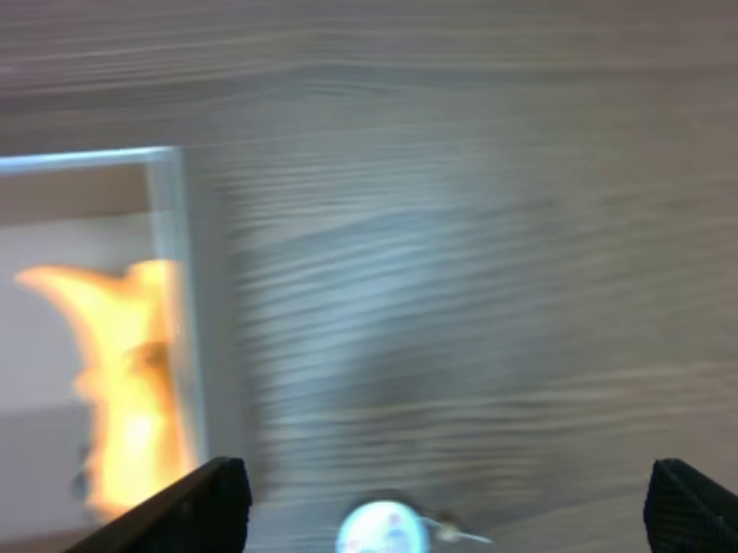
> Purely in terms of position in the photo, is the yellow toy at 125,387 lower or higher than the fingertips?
higher
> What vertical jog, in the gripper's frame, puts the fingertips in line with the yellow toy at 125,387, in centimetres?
7.8 centimetres down
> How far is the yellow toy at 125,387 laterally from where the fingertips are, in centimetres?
15.1 centimetres to the left
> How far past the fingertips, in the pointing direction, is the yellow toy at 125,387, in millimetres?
around 144 millimetres
